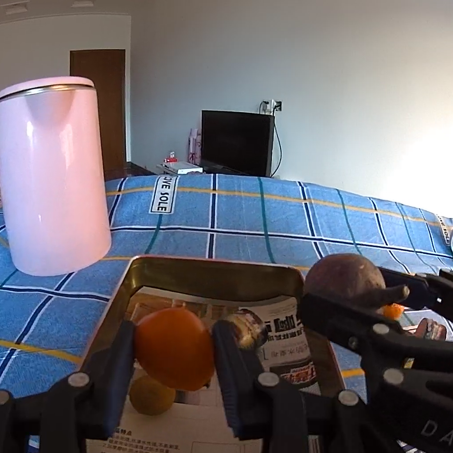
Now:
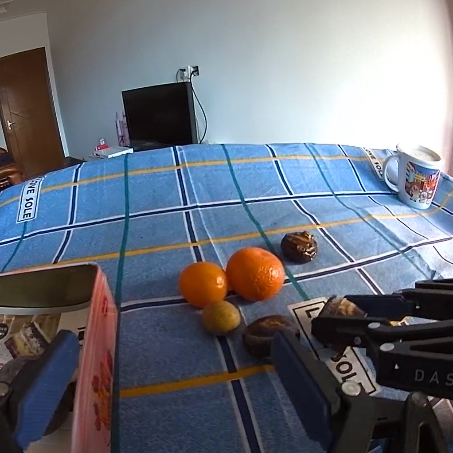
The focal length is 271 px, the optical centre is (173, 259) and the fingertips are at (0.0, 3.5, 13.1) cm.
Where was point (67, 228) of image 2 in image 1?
[209, 230]
